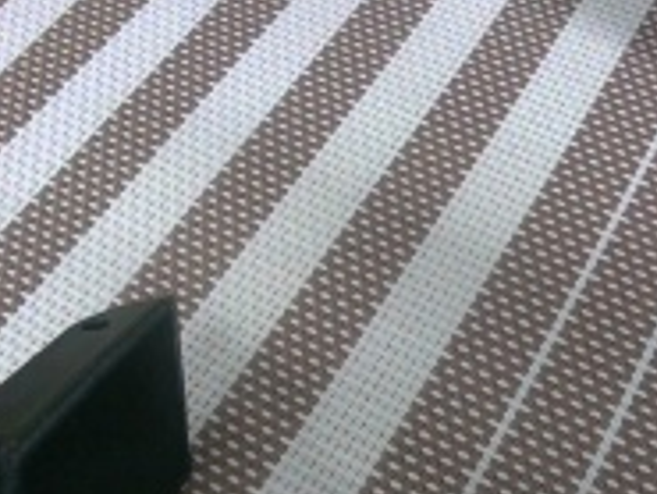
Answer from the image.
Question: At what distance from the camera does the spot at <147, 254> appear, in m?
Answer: Somewhere near 0.119 m.

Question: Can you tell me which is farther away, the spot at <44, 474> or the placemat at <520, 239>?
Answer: The placemat at <520, 239>, it's more distant.

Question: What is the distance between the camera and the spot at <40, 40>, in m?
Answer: Estimated at 0.144 m.

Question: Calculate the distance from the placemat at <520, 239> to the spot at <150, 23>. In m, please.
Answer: Approximately 0.077 m.

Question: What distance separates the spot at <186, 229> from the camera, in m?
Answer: It's roughly 0.121 m from the lens.

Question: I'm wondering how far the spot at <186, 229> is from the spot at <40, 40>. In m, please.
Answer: Best guess: 0.050 m.

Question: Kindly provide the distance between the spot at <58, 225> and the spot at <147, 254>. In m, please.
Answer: I get 0.015 m.

